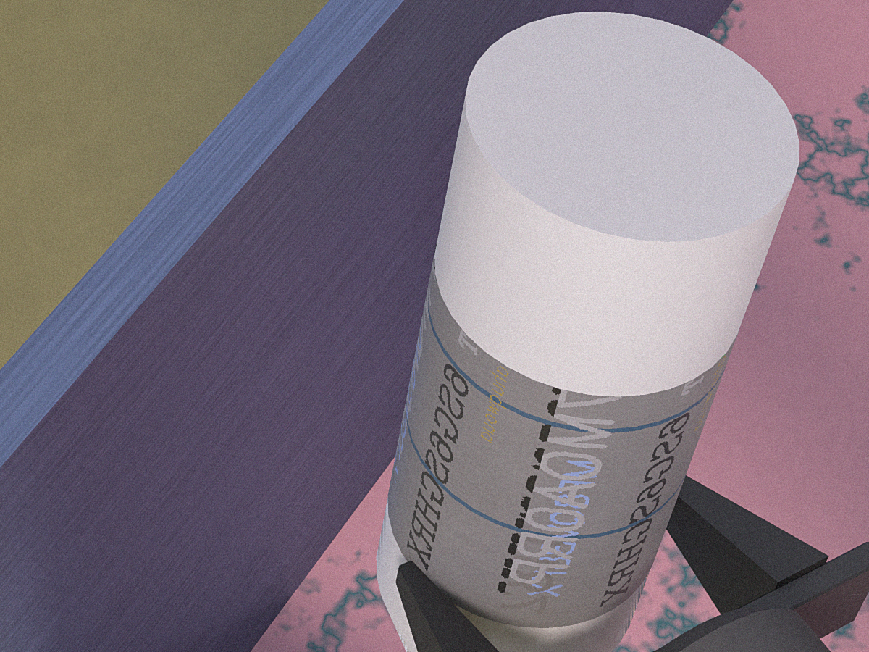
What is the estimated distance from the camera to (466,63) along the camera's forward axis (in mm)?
704

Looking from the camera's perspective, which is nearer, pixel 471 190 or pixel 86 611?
pixel 471 190

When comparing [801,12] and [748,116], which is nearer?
[748,116]

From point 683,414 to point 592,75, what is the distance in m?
0.07

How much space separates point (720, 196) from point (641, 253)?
19mm

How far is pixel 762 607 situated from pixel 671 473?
4.2 centimetres

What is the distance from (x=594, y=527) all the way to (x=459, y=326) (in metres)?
0.05

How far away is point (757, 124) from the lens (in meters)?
0.35

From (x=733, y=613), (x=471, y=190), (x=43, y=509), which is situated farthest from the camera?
(x=43, y=509)

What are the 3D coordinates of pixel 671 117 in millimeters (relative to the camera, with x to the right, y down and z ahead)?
(42, -37, 351)

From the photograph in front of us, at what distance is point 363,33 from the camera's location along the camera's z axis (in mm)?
622

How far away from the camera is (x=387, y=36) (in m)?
0.63

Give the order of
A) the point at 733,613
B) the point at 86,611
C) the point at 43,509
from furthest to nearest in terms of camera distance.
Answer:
the point at 86,611 > the point at 43,509 > the point at 733,613

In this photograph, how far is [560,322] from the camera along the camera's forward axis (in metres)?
0.35

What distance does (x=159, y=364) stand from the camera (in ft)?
1.96

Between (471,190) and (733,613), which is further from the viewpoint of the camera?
(733,613)

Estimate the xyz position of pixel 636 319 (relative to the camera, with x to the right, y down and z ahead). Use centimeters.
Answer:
(3.5, -0.1, 34.4)

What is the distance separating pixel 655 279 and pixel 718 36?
66.2 cm

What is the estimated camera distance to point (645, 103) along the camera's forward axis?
1.158ft

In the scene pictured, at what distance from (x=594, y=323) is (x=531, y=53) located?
0.05 meters

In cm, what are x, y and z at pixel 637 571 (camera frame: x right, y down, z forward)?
(4.3, 5.1, 41.4)

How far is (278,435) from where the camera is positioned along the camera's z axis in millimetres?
712

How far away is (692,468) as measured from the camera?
842 millimetres
